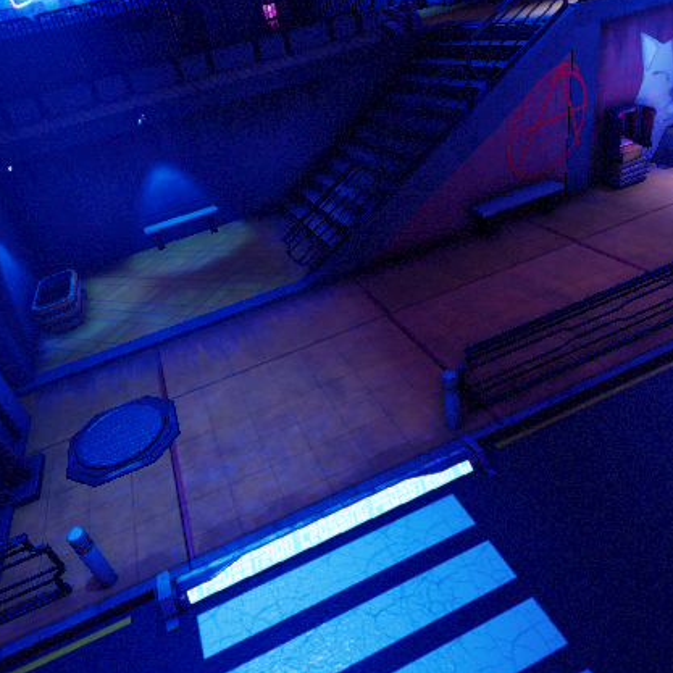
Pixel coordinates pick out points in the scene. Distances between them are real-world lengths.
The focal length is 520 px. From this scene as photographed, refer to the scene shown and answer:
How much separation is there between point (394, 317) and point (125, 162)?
1034 centimetres

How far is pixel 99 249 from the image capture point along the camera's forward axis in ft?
54.6

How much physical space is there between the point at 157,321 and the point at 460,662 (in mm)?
10016

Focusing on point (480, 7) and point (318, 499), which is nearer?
point (318, 499)

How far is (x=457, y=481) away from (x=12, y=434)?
27.3ft

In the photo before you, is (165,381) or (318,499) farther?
(165,381)

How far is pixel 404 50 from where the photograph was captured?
17.3 m

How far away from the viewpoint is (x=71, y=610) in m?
6.83

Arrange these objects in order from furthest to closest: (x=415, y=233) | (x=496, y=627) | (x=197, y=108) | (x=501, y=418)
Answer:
(x=197, y=108)
(x=415, y=233)
(x=501, y=418)
(x=496, y=627)

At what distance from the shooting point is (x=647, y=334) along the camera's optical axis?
920 centimetres

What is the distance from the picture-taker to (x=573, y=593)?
6090mm

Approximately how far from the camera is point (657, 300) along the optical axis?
32.6 feet

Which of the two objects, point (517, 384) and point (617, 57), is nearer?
point (517, 384)

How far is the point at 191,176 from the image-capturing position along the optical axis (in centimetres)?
1667

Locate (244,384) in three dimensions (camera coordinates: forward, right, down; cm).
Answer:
(1019, -183, 94)

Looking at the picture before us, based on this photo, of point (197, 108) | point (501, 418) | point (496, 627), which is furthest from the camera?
point (197, 108)

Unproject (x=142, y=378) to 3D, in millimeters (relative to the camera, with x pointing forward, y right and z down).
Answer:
(11050, -4191, 886)

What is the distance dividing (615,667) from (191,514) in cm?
561

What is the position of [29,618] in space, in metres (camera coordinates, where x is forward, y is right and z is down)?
(6.84, -4.09, 3.75)

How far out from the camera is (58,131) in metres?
14.7

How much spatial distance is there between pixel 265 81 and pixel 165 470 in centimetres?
1276

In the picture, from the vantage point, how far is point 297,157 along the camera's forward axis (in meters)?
17.7

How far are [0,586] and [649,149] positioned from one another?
18470 mm
